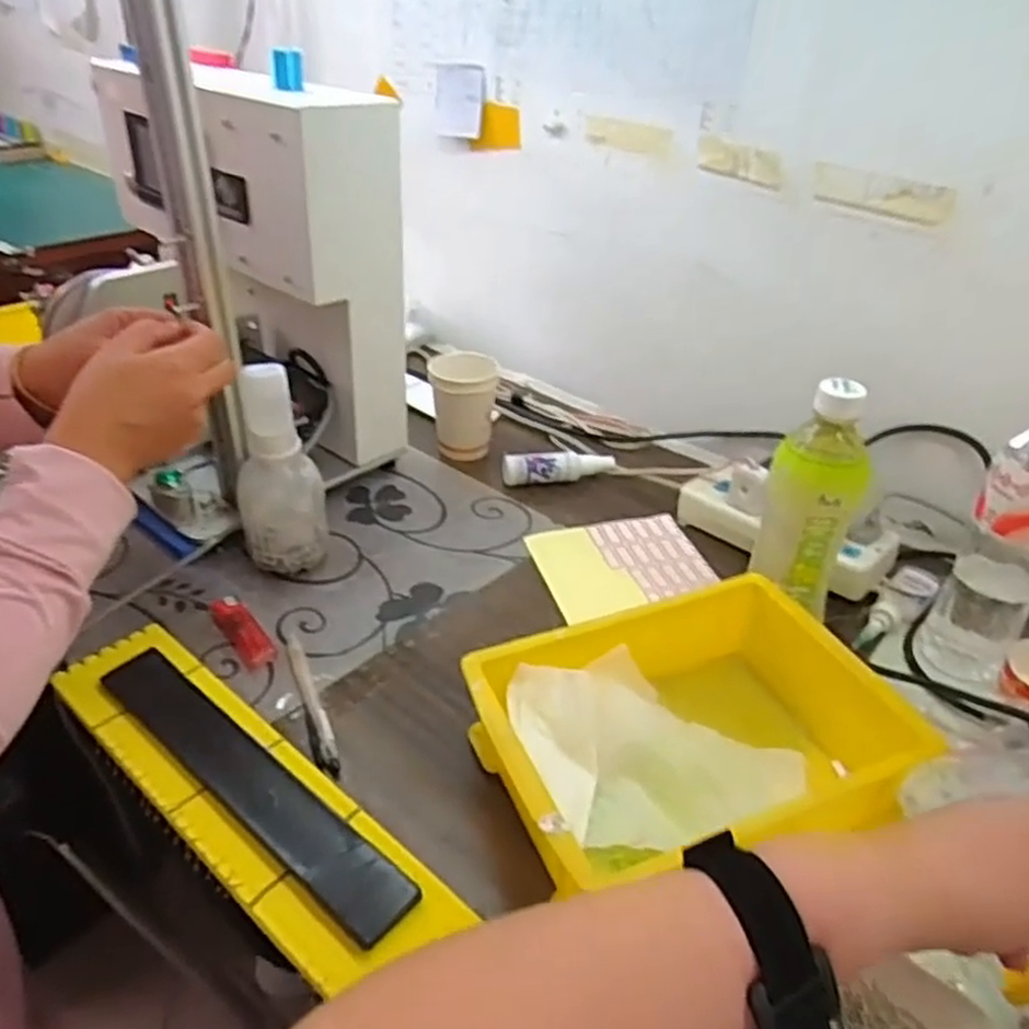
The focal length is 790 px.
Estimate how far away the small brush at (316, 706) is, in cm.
56.6
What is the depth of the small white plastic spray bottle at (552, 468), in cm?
81.0
